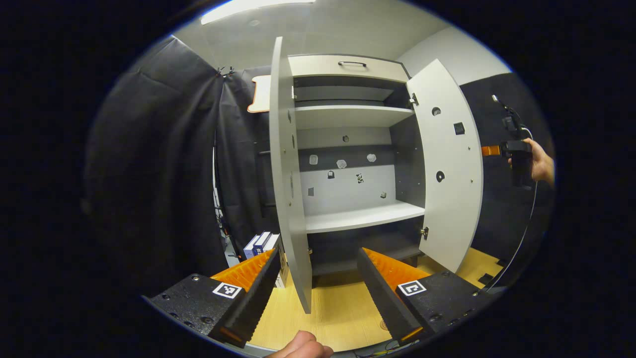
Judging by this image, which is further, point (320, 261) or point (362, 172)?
point (362, 172)

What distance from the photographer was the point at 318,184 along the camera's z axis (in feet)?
2.419

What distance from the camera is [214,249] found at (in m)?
0.628

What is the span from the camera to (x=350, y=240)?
2.382ft

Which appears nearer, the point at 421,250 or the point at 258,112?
the point at 421,250

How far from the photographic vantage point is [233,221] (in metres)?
0.744

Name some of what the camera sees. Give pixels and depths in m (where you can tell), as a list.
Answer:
- tall white cabinet (348,149): 0.738 m
- wooden tabletop (333,313)

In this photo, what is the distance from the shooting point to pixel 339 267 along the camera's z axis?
511 millimetres

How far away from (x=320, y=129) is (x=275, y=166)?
58.2 cm

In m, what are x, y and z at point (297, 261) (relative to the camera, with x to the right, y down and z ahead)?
(-0.033, 0.152, 0.235)

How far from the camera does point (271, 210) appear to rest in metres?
0.805

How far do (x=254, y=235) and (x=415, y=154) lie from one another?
0.909 metres

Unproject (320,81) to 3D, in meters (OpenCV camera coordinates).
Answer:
(0.014, -0.434, 0.497)

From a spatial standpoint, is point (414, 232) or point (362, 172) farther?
point (362, 172)

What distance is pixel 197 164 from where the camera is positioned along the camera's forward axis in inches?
23.24

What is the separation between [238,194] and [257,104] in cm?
56.6

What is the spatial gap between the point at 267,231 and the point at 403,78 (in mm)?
1079

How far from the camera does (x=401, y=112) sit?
0.501m
